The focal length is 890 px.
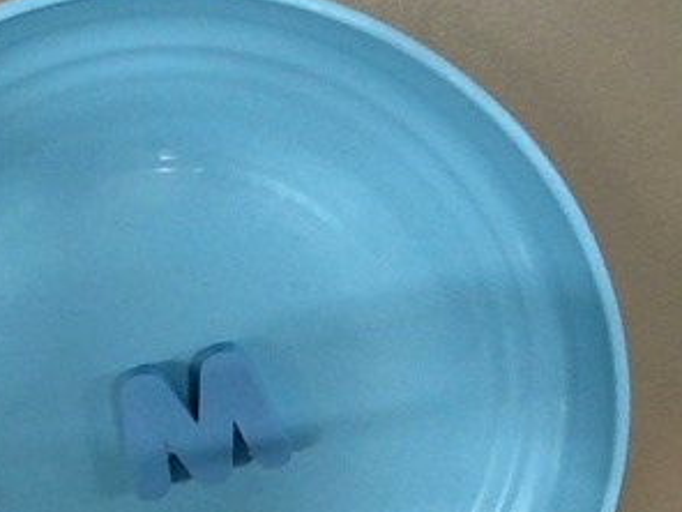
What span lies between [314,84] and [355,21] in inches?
0.82

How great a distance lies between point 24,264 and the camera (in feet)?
0.65

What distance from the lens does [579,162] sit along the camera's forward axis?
214 millimetres

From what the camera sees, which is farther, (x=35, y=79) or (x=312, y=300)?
(x=312, y=300)

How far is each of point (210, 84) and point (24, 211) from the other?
0.05 metres

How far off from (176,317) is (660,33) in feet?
0.42

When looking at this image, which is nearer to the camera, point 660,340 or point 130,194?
point 130,194

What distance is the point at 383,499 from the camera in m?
0.22

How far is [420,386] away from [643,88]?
8.5 cm

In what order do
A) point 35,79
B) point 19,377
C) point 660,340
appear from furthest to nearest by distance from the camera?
1. point 660,340
2. point 19,377
3. point 35,79

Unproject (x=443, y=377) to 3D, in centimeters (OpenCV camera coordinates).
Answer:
(2.3, 2.8, 21.6)

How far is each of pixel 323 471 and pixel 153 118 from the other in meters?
0.09

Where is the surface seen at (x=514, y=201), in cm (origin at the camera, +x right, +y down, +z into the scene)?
(3.6, -1.2, 19.6)

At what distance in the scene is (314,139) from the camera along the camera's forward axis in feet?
0.65

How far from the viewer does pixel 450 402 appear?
0.22 m

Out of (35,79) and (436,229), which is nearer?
(35,79)

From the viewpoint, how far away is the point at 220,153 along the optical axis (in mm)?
197

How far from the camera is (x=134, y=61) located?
0.603 ft

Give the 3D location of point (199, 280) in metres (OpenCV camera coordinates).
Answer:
(-0.033, 0.006, 0.204)

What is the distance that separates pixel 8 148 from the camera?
0.617ft

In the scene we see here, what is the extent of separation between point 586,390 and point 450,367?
0.03 m

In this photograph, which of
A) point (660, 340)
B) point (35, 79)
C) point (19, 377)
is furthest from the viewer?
point (660, 340)

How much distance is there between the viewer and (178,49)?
7.24 inches
